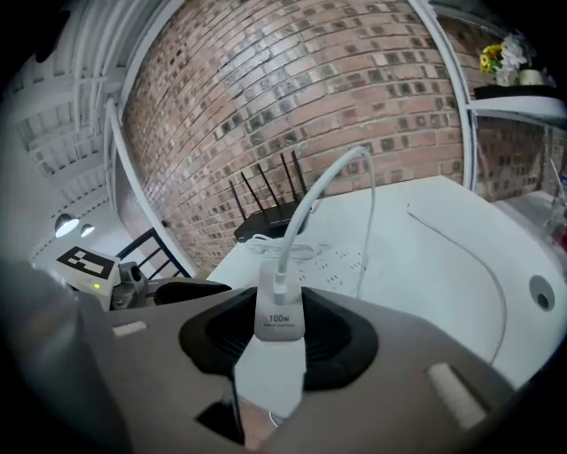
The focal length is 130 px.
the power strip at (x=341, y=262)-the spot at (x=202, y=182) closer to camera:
The power strip at (x=341, y=262)
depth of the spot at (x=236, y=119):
47 cm
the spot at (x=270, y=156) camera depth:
52 cm
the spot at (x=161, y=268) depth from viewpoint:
114 cm
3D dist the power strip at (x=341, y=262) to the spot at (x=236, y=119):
64 cm
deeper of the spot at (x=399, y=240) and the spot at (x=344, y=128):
The spot at (x=344, y=128)
